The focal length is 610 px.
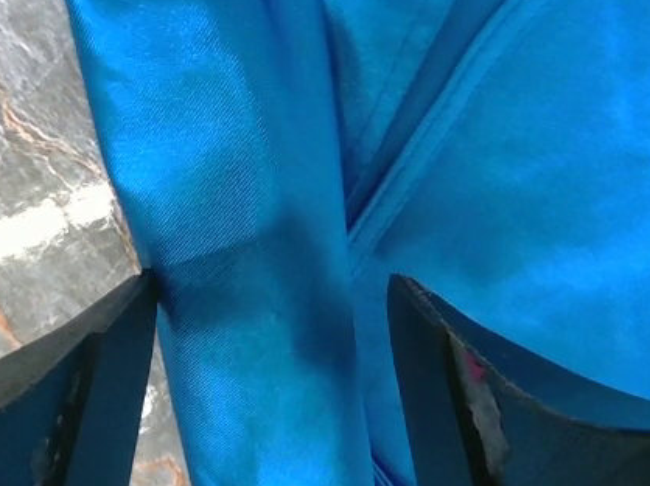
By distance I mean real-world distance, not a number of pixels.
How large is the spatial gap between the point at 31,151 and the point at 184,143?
0.143 feet

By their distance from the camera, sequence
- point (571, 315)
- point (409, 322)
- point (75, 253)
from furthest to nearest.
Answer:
point (571, 315) → point (75, 253) → point (409, 322)

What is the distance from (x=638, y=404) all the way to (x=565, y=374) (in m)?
0.014

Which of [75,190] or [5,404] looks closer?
[5,404]

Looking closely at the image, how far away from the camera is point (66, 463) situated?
0.288 ft

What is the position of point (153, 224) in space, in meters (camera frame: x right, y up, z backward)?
(-0.039, 0.004, -0.135)

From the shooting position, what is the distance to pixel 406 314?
0.135 metres

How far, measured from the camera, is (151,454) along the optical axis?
0.598 ft

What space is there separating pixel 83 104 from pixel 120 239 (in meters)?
0.036

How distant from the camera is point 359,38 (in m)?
0.139

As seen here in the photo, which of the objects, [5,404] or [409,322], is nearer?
[5,404]

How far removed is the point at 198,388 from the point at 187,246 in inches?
1.51

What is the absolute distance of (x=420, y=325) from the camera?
4.81 inches

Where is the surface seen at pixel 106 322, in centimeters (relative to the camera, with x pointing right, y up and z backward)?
(-4.0, -1.5, -11.0)

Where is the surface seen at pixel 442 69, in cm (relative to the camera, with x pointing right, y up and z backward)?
(2.8, 4.2, -14.7)

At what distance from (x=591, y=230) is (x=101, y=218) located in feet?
0.430

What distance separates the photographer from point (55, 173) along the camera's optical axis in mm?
144

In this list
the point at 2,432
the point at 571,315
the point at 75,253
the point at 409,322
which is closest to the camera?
the point at 2,432

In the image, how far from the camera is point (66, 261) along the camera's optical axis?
6.06 inches

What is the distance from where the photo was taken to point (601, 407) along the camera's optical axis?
7.4cm

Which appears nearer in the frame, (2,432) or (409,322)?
(2,432)

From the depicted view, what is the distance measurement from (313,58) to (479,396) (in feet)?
0.265

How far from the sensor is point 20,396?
0.077 metres
